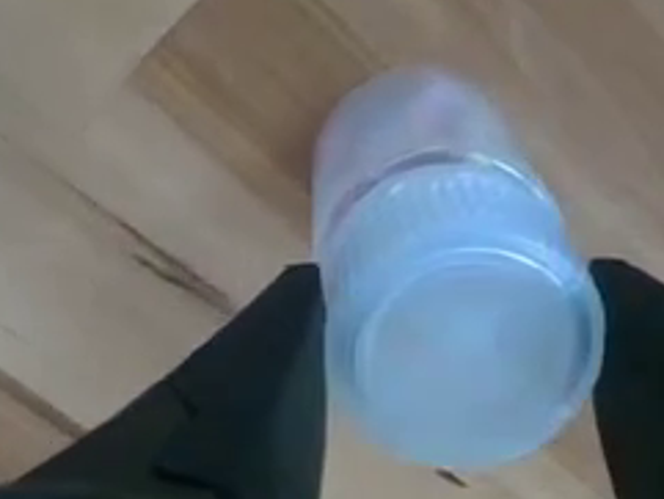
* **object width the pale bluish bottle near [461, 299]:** 2.6 centimetres
